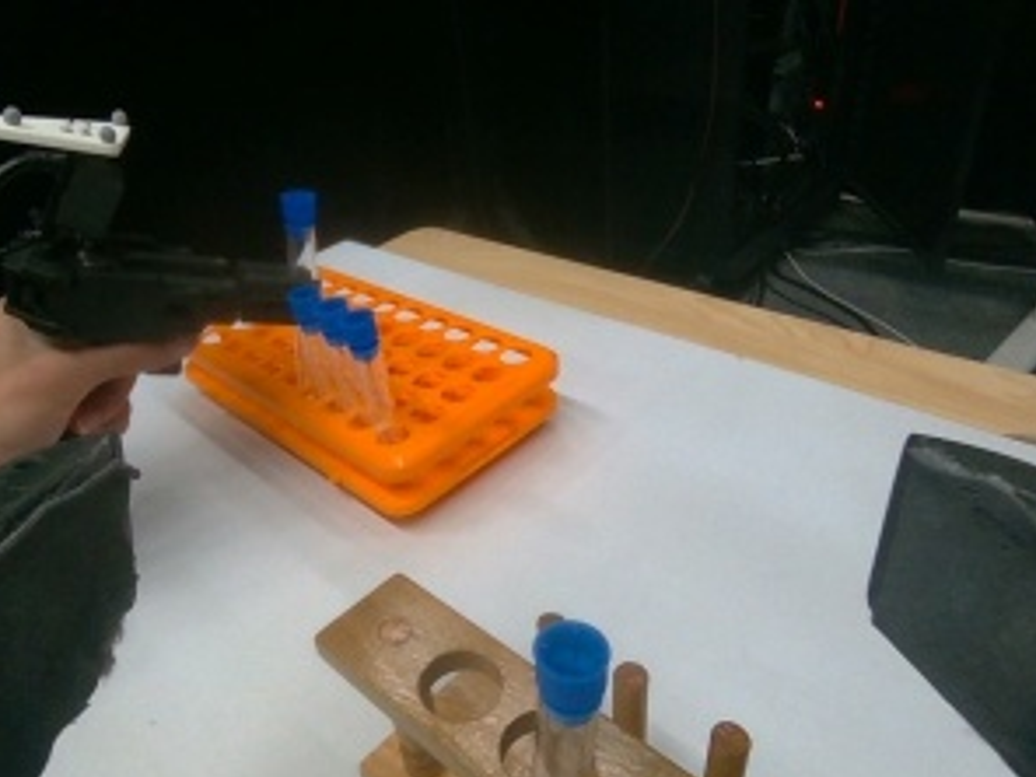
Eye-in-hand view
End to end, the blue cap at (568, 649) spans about 21 millimeters.
